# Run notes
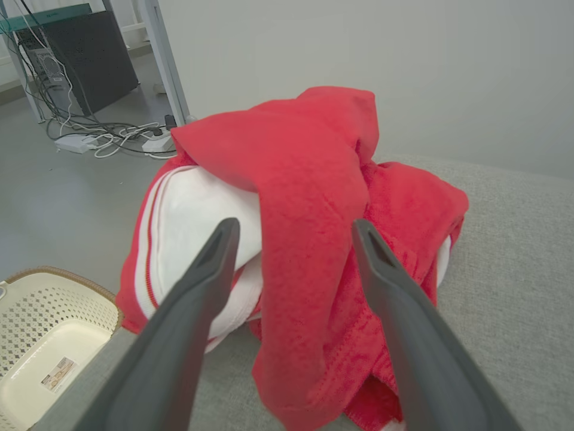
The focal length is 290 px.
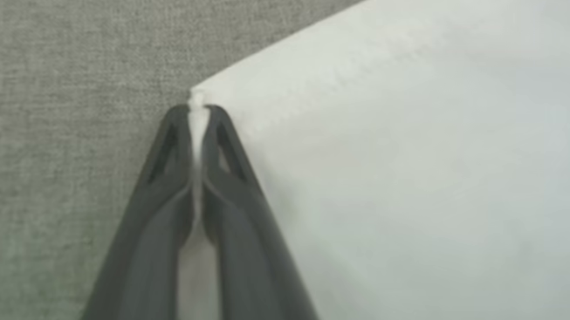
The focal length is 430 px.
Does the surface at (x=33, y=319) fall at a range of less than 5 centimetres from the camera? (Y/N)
N.
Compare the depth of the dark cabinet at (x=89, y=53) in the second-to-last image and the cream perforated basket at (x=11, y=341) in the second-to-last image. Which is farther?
dark cabinet
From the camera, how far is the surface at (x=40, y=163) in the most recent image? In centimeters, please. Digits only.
9.4
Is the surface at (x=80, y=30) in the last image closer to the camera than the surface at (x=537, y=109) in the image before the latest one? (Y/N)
Y.
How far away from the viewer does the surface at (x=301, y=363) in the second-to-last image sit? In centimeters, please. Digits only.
13.0
